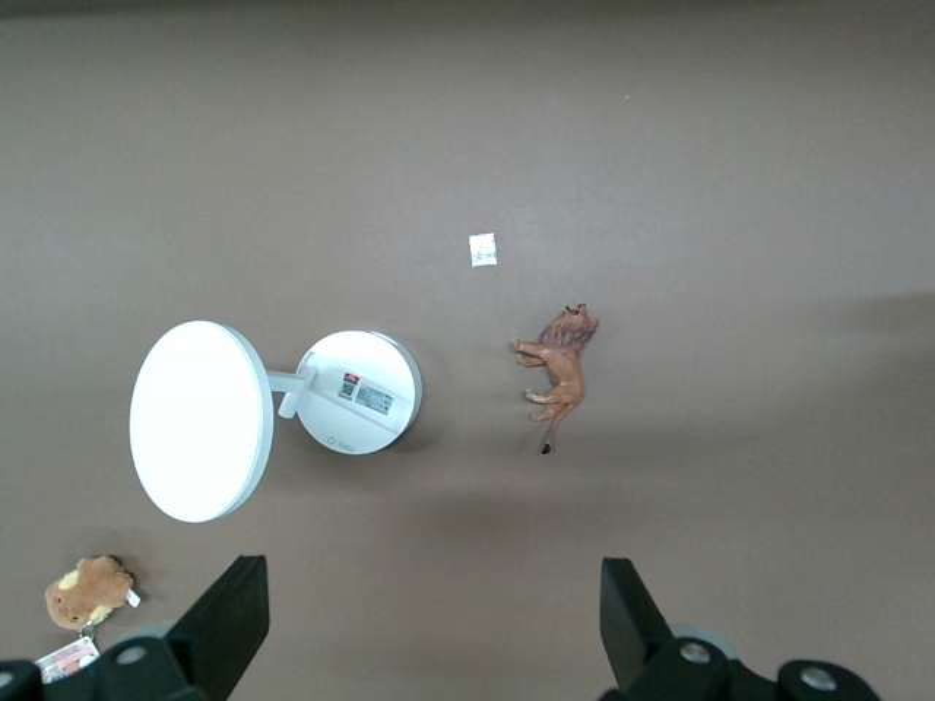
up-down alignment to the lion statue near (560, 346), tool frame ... Up by 39 mm.
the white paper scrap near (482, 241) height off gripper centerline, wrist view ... Up by 139 mm.
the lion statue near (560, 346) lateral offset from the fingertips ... Right by 92 mm.
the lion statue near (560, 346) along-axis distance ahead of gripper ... 370 mm.
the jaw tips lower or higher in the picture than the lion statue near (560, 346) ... Lower.
